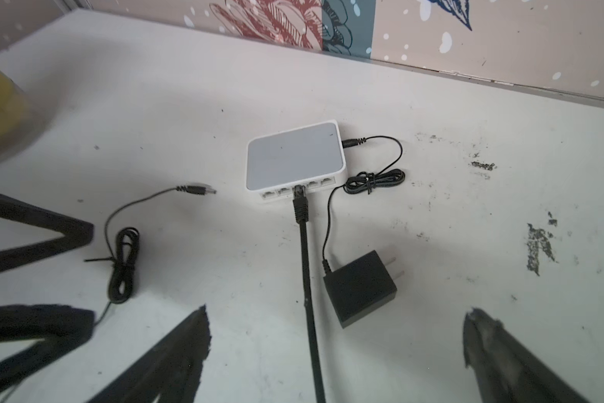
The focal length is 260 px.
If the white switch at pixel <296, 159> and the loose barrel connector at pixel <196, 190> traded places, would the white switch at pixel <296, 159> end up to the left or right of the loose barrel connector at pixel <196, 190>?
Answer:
left
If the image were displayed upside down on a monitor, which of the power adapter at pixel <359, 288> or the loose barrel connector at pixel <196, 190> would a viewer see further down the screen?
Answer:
the loose barrel connector
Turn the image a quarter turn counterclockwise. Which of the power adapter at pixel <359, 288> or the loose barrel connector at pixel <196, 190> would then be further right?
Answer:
the power adapter
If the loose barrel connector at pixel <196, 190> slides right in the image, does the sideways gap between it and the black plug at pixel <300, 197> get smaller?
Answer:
yes
